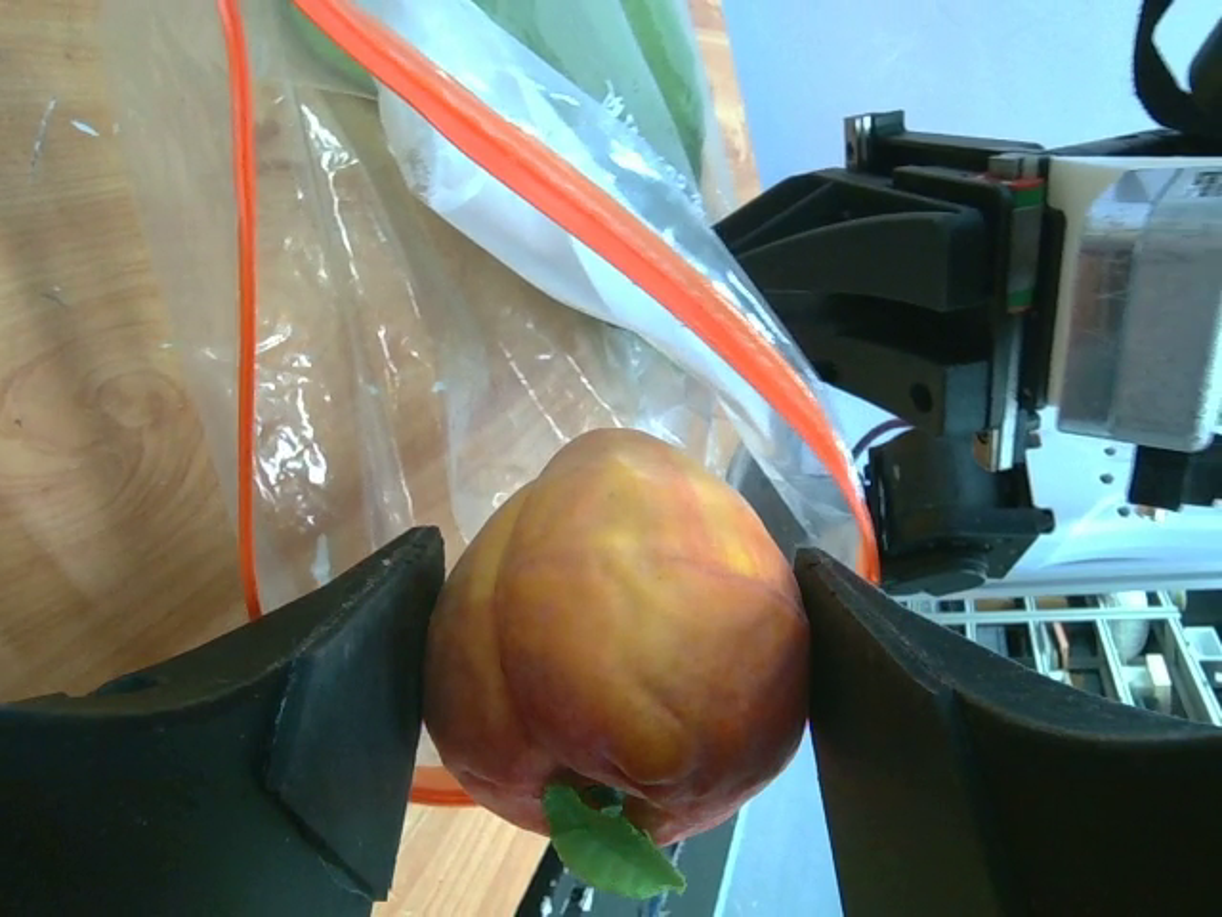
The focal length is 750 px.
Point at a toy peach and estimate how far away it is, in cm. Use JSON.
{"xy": [631, 575], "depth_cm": 10.5}
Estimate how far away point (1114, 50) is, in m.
0.544
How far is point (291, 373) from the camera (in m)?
0.160
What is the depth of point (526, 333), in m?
0.249
